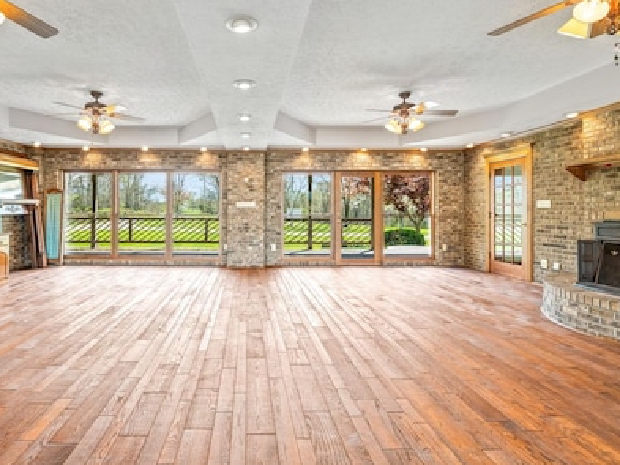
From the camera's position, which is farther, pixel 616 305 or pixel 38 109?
pixel 38 109

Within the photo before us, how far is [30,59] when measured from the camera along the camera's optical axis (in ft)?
12.2

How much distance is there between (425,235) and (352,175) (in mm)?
2481

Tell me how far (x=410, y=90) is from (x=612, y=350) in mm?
3529

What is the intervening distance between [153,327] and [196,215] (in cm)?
519

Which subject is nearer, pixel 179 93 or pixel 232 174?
pixel 179 93

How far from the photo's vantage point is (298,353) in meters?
3.41

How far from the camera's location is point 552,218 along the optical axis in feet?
23.3

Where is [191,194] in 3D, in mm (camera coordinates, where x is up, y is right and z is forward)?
(881, -2771, 8713)

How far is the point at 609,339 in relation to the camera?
14.0 feet

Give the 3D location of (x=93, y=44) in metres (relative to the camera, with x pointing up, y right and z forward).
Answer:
(1.82, -2.10, 3.46)

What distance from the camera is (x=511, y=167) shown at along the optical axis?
814 centimetres

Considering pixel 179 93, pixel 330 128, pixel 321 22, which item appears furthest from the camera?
pixel 330 128

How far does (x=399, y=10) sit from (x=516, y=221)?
5846 millimetres

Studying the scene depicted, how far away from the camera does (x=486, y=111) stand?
7.00 meters

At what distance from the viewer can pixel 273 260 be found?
347 inches

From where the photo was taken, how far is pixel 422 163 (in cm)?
921

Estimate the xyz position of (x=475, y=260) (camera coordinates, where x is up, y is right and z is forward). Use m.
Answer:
(-0.56, 3.34, 9.02)

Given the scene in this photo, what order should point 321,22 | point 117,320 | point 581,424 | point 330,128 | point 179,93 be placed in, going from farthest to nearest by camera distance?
1. point 330,128
2. point 179,93
3. point 117,320
4. point 321,22
5. point 581,424

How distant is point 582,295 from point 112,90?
588 centimetres

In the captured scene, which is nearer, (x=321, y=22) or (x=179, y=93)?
(x=321, y=22)

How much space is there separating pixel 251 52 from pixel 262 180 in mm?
5444

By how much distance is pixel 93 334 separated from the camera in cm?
357
